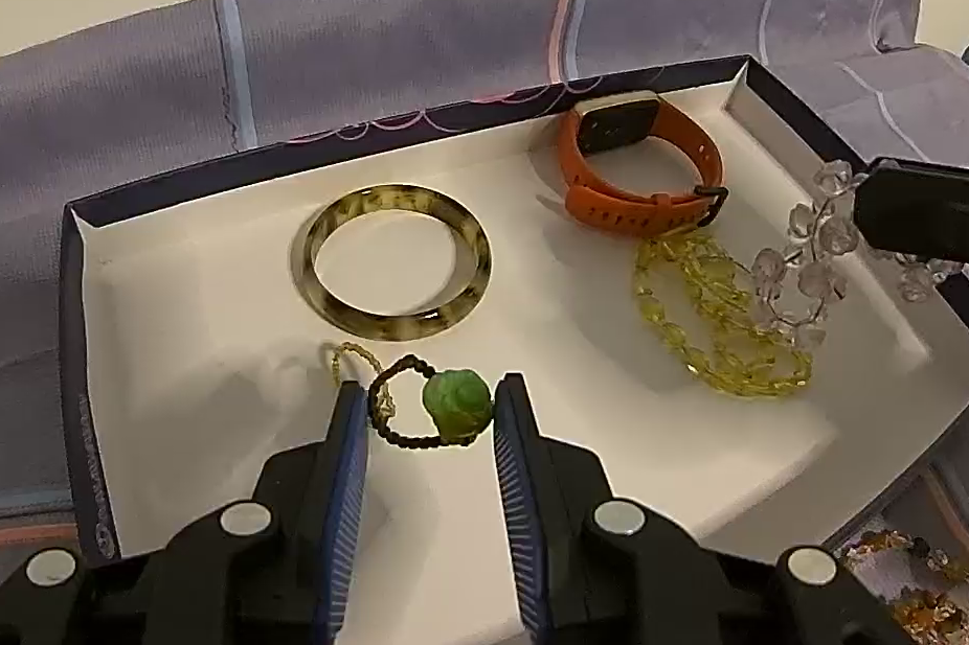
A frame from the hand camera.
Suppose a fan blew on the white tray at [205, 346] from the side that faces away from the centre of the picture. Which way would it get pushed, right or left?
right
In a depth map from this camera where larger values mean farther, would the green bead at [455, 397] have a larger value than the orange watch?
no
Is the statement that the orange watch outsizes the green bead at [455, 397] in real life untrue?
no
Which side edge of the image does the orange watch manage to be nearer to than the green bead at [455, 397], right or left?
right
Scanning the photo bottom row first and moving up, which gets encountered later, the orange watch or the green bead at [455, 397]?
the orange watch
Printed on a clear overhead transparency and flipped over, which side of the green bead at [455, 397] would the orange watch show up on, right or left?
left
